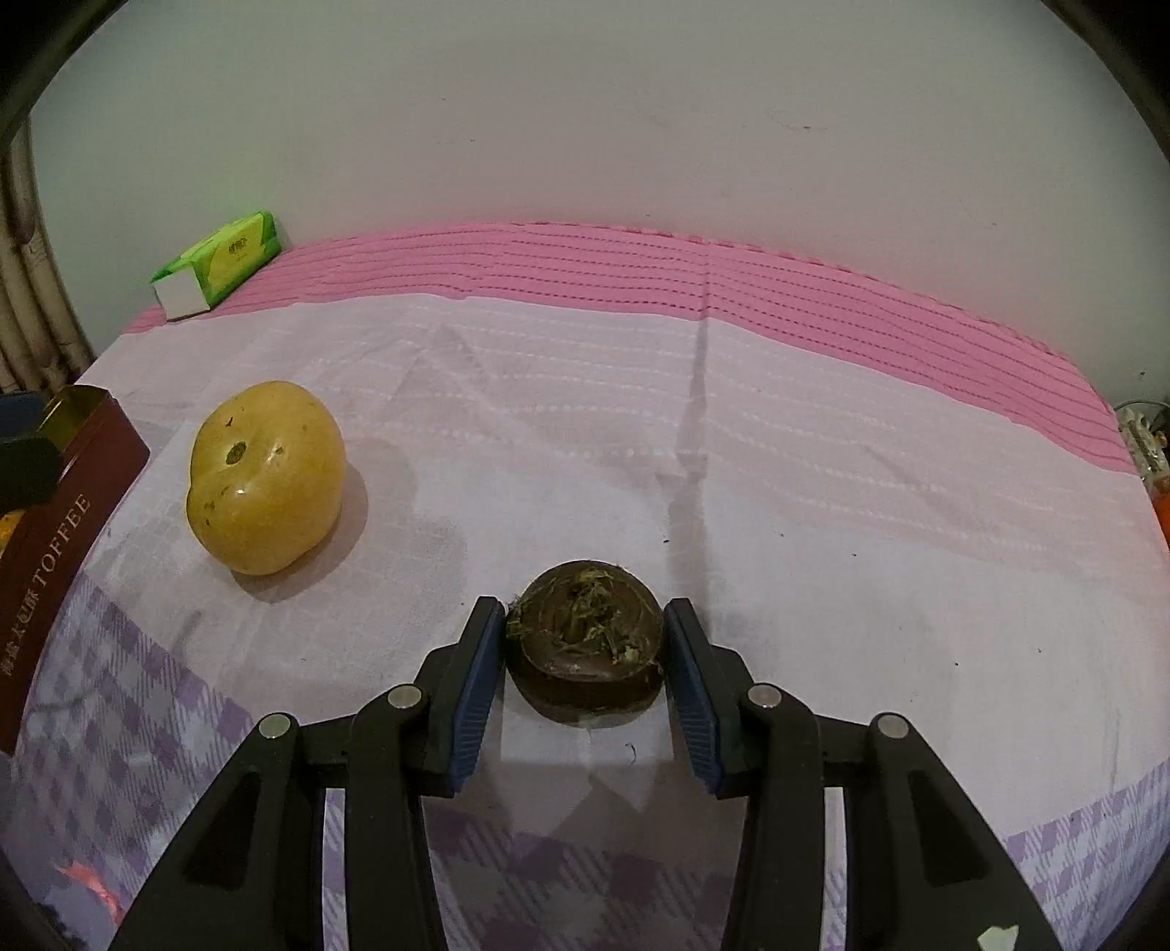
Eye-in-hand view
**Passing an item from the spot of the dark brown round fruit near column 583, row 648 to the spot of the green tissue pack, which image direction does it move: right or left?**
left

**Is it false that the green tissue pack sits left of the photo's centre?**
no

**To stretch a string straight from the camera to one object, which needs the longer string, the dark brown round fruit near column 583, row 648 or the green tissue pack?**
the green tissue pack

